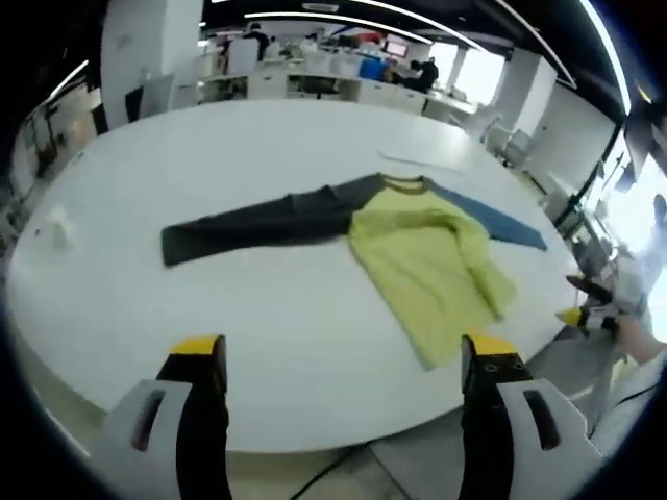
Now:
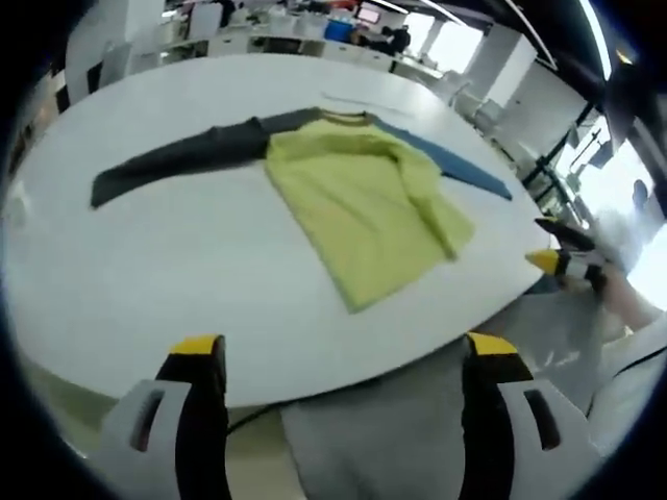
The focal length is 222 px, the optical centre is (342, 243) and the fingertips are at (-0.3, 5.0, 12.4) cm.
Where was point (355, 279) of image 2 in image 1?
[430, 346]
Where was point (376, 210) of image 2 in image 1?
[443, 284]
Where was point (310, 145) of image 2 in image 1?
[386, 222]
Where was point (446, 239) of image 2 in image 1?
[495, 303]
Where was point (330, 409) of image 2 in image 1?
[417, 445]
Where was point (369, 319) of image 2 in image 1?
[438, 374]
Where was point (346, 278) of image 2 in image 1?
[424, 346]
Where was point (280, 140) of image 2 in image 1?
[361, 217]
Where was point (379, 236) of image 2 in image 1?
[446, 308]
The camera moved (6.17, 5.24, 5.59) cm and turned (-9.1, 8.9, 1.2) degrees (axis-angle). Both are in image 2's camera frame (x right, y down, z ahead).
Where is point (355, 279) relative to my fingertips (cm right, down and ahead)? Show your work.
In image 1: (430, 346)
Lens distortion: too large to triangulate
Depth ≈ 22.4 cm
Right of the camera = (x − centre x) × depth / focal length = (355 − 342) × 22.4 / 222 = 1.3 cm
Down from the camera = (y − centre y) × depth / focal length = (279 − 243) × 22.4 / 222 = 3.6 cm
From the fingertips = (right, down, depth) − fingertips = (1.3, 3.6, 22.4) − (-0.3, 5.0, 12.4) = (1.6, -1.4, 10.0) cm
Would the fingertips close on that exact spot? no
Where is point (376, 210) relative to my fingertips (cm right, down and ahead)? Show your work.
In image 1: (443, 284)
Lens distortion: too large to triangulate
Depth ≈ 28.7 cm
Right of the camera = (x − centre x) × depth / focal length = (376 − 342) × 28.7 / 222 = 4.4 cm
Down from the camera = (y − centre y) × depth / focal length = (210 − 243) × 28.7 / 222 = -4.3 cm
From the fingertips = (right, down, depth) − fingertips = (4.4, -4.3, 28.7) − (-0.3, 5.0, 12.4) = (4.7, -9.3, 16.3) cm
Would the fingertips close on that exact spot? no
